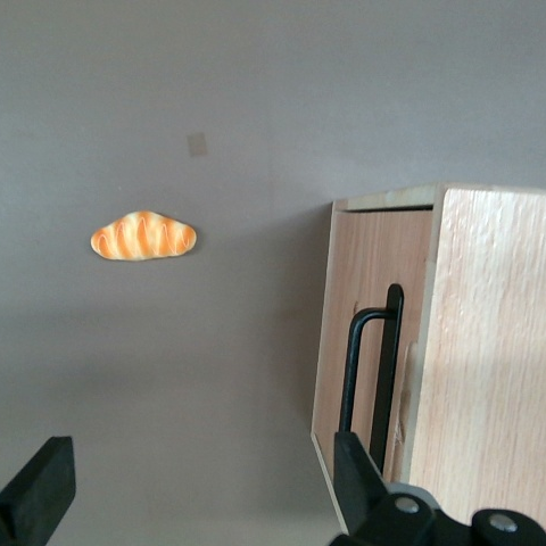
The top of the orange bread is 38 millimeters above the tabletop.
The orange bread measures 63 millimeters across.
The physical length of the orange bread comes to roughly 132 millimeters.
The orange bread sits 561 millimeters from the camera.
